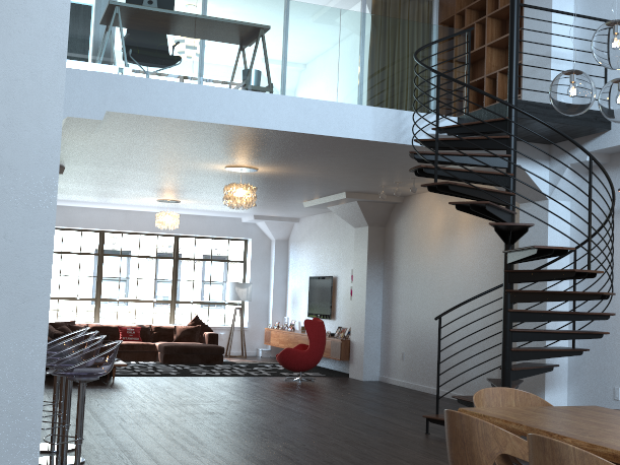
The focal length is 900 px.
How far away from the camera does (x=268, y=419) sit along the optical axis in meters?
9.88

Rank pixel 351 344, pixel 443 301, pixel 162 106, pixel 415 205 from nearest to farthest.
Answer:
pixel 162 106 → pixel 443 301 → pixel 415 205 → pixel 351 344

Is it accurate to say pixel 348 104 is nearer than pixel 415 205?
Yes

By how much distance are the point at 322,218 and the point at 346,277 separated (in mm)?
1849

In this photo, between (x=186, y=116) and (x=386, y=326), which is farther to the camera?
(x=386, y=326)

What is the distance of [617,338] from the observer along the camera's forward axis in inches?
363

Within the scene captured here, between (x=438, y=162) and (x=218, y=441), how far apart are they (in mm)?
3403

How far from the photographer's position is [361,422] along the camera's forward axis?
984 cm

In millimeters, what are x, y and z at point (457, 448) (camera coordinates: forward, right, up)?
(4340, 713, -1044)

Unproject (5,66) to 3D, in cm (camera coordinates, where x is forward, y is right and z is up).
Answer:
(320, -105, 58)

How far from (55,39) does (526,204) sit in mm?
7998

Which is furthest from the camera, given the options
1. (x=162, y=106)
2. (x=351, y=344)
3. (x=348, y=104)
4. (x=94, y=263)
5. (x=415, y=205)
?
(x=94, y=263)

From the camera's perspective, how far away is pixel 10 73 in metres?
3.20

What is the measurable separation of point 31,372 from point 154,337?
49.8 feet

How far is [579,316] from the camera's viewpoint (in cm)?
830

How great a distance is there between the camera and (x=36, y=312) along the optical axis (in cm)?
319

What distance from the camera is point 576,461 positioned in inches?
135

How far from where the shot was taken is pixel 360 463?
7.44m

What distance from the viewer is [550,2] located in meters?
10.2

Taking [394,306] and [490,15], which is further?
[394,306]

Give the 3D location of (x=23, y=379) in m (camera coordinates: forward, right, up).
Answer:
(3.17, -0.98, -0.50)

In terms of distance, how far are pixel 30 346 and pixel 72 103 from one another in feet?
18.2

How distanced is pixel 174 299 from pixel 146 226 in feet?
5.51
